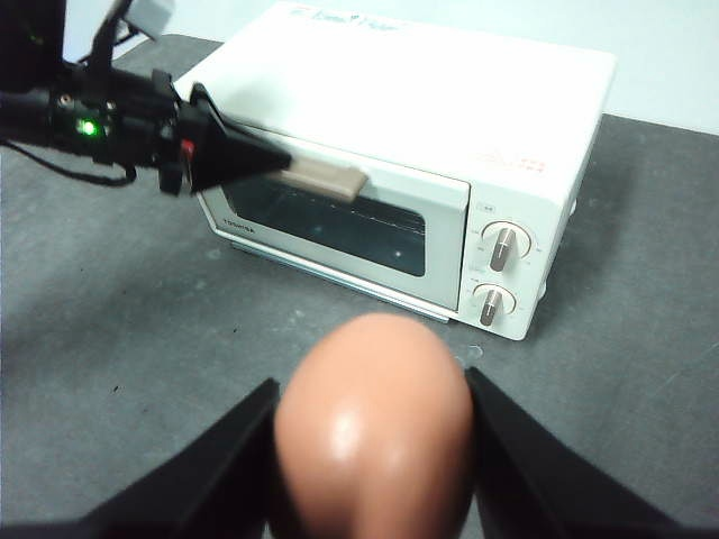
Which one's further back, the oven @ (451,124) or the orange-brown egg @ (370,442)?
The oven
I want to know how far the oven @ (451,124) is from the point at (57,348). Give it in centimetres.
45.0 cm
Distance of the point at (661,146) from the lens in centimetres?
67.9 cm
Please tell me the depth of the point at (553,270) as seen from the camera. Give it in centimetres.
55.6 cm
Quick check: how far is the point at (553,270) from the orange-brown egg @ (370,442) in centimetres?
51.2 cm
